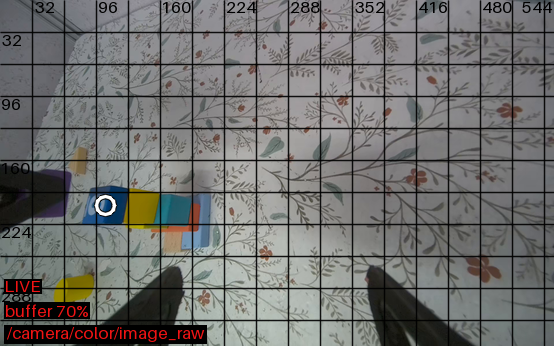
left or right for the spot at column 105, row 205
That's left.

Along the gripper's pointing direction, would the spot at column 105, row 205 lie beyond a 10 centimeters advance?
No

